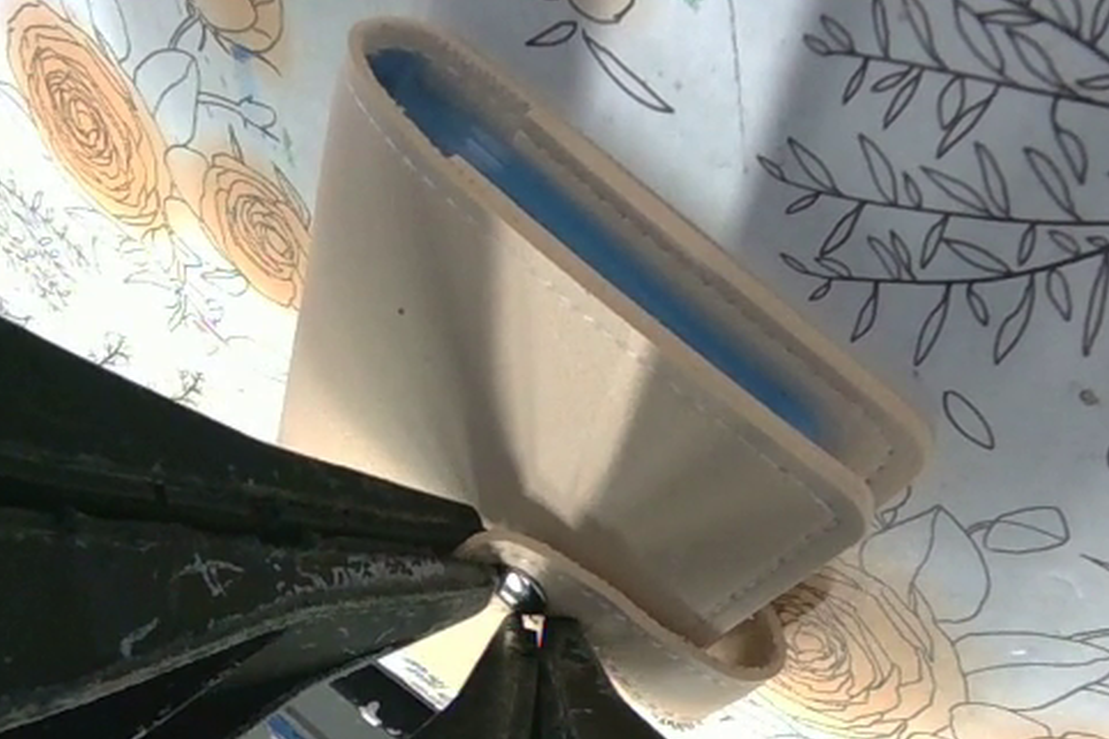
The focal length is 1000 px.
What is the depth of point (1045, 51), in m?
0.08
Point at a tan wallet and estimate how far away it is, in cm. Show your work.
Location: (493, 385)
Opposite edges: (318, 203), (818, 568)
Apparent span = sqrt((818 - 318)^2 + (568 - 203)^2) = 619 px
Physical span ≈ 7.3 cm
Depth = focal length * physical span / apparent span = 1000 * 7.3 / 619 = 11.8 cm
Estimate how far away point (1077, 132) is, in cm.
7.9
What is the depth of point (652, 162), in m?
0.11
